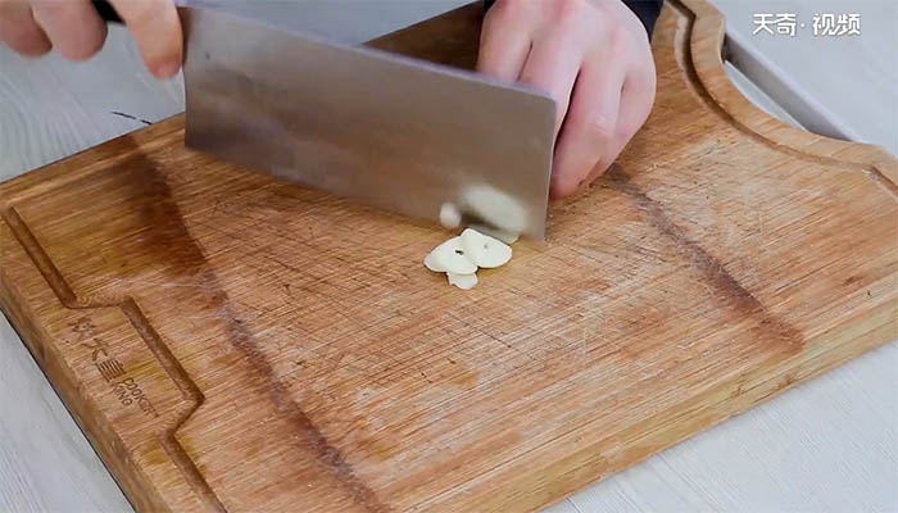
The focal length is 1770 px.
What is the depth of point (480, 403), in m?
0.809
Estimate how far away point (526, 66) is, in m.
0.877
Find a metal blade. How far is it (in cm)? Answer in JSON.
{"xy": [367, 122], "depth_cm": 86.8}
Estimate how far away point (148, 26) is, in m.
0.836
